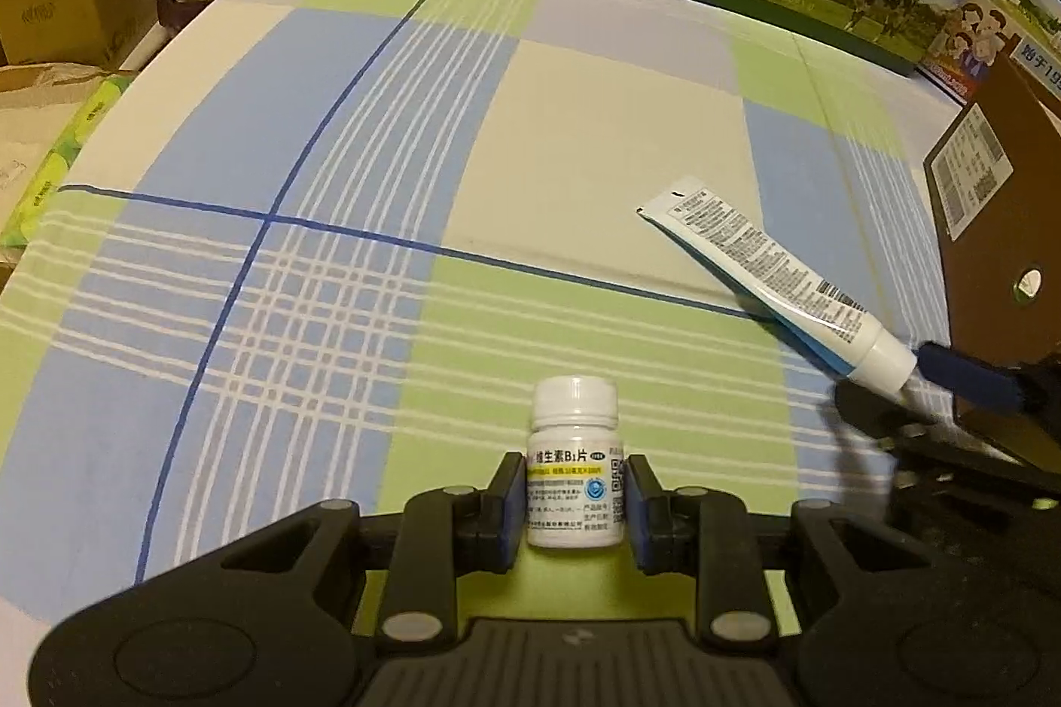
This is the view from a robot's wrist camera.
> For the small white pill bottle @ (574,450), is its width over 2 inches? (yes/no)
no
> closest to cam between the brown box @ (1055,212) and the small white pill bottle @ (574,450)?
small white pill bottle
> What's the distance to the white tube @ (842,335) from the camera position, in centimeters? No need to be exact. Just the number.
22
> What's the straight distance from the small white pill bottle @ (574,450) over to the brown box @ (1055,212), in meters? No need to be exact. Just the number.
0.26
